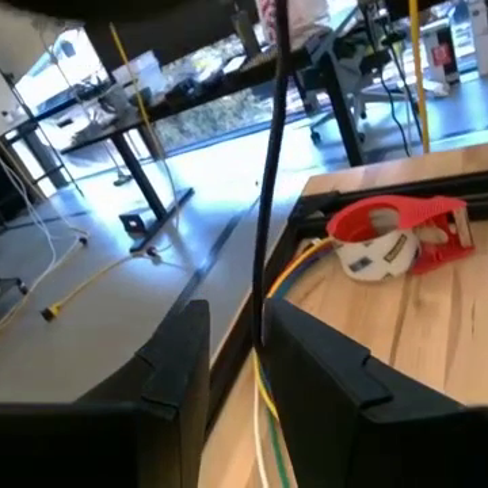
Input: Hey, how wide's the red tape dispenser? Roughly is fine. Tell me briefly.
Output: Somewhere near 82mm.
